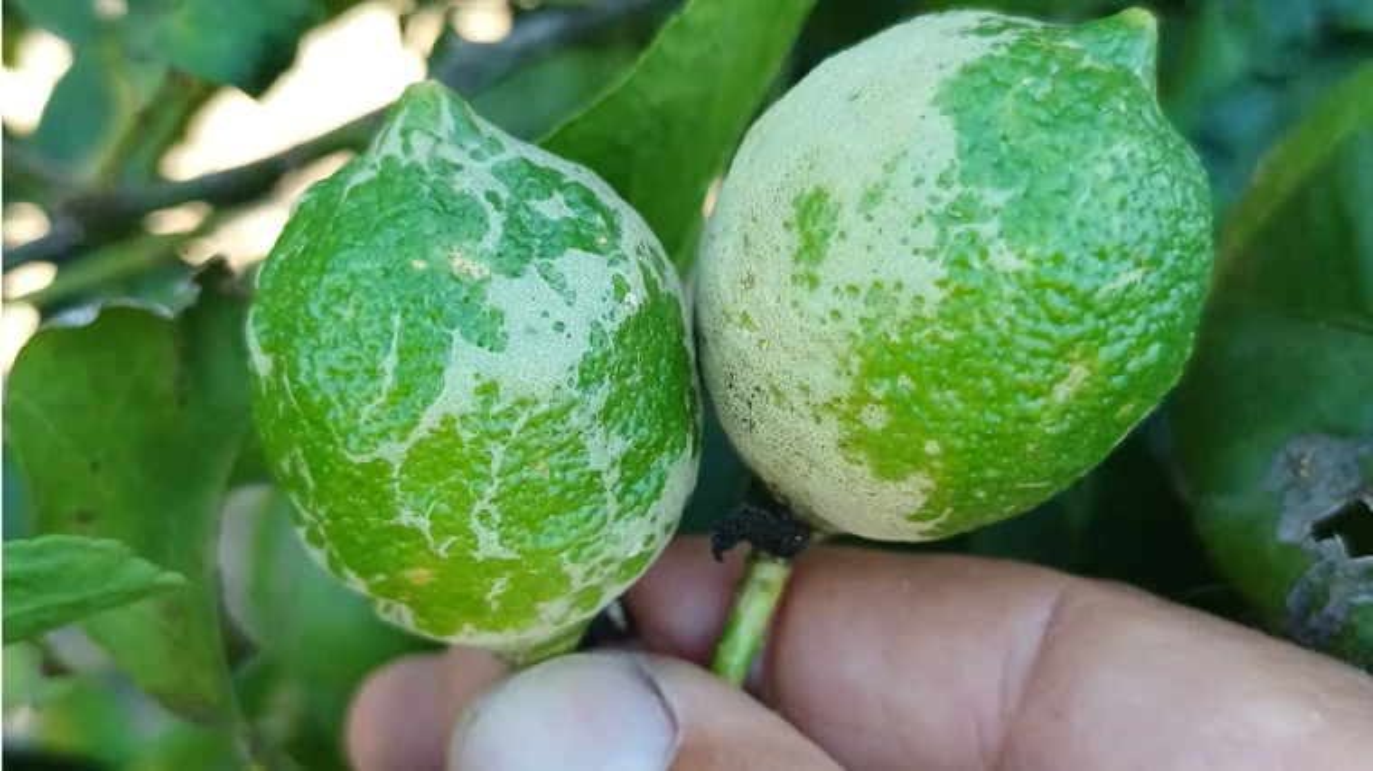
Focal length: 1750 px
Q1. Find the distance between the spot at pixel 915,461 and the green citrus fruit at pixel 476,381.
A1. 36mm

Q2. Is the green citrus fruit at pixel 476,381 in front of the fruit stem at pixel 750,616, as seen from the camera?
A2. yep

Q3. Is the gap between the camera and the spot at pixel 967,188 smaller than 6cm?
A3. nope

